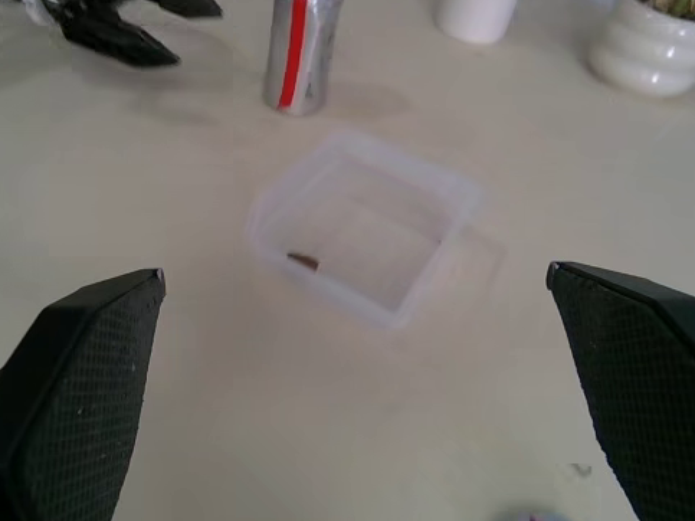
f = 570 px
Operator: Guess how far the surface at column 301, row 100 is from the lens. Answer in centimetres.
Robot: 43.1 centimetres
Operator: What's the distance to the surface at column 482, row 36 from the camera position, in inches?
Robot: 22.7 inches
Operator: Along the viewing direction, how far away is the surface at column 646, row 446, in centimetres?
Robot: 7.7 centimetres
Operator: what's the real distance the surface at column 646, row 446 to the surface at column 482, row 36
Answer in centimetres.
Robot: 56.9 centimetres
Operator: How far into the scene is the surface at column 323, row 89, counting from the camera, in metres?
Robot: 0.436 metres
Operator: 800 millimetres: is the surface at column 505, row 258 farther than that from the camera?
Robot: No
